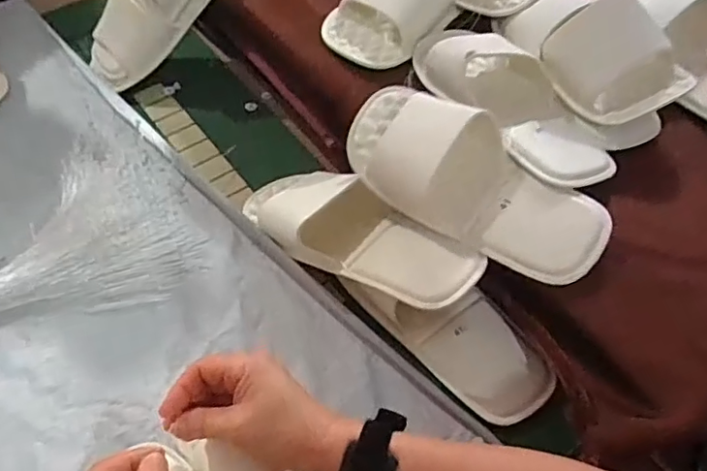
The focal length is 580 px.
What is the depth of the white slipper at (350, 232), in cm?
54.4
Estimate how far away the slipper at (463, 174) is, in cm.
50.2
